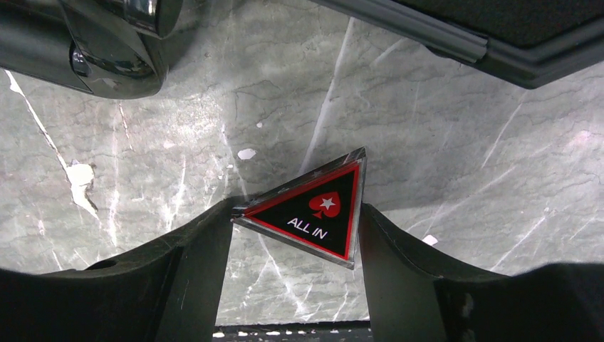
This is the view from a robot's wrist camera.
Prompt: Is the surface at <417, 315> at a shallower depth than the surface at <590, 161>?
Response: yes

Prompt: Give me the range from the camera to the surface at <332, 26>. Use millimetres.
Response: About 108 mm.

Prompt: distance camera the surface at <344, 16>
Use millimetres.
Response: Roughly 106 mm from the viewpoint.

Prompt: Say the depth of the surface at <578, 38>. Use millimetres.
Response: 61 mm, roughly.

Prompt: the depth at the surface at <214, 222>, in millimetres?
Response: It's 115 mm away.

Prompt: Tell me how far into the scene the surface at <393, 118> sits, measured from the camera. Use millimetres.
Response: Estimated at 127 mm.

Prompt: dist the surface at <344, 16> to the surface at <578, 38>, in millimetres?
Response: approx 67 mm

